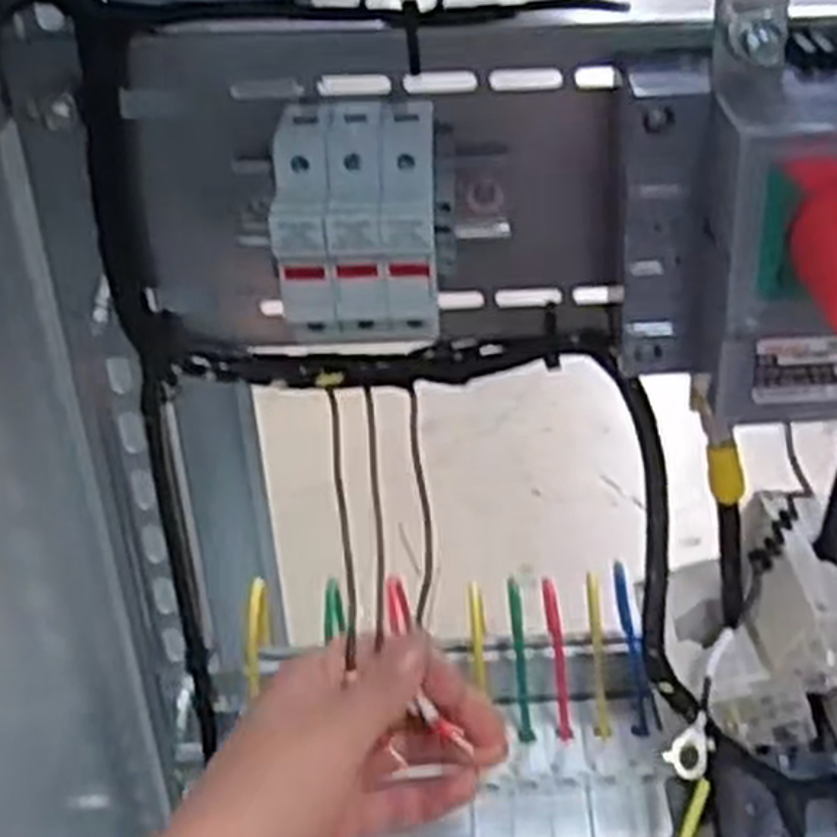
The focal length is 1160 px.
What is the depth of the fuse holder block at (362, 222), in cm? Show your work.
Edges: (352, 99), (352, 341)
True size ~ 8.6 cm
Apparent size = 341 - 99 = 242 px
Depth = focal length * true size / apparent size = 1160 * 8.6 / 242 = 41.2 cm
